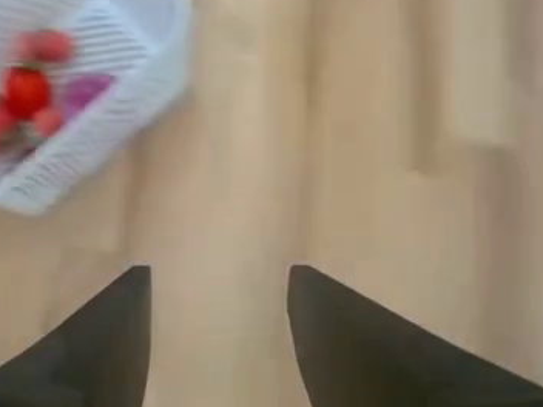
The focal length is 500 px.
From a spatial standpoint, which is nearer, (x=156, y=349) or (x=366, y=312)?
(x=366, y=312)

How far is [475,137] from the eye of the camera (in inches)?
15.18

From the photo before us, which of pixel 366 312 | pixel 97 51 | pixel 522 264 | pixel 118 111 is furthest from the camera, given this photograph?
pixel 97 51

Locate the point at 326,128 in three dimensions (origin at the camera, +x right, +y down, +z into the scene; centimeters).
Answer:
(3.9, -5.6, 38.7)

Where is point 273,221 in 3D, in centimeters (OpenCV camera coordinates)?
(0.0, 1.3, 36.7)

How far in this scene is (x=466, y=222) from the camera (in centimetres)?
36.9

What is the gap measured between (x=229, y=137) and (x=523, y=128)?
207 millimetres

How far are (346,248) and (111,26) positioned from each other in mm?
262

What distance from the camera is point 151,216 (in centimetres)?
36.6

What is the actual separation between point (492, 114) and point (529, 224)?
3.20 inches

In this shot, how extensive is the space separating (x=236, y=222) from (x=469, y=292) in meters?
0.159

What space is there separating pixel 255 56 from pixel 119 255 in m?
0.190

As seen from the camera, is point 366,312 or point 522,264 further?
point 522,264

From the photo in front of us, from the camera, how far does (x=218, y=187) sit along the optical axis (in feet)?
1.224

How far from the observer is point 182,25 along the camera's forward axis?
12.83 inches

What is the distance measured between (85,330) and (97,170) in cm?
32.6

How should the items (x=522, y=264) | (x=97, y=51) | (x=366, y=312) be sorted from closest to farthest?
(x=366, y=312), (x=522, y=264), (x=97, y=51)

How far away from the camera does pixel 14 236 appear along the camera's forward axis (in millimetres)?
360

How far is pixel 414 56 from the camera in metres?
0.404

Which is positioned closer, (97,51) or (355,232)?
(355,232)

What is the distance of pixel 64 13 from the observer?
0.399 m

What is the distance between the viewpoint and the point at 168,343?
34.2cm

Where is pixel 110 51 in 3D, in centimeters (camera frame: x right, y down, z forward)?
(-13.4, -12.7, 40.0)
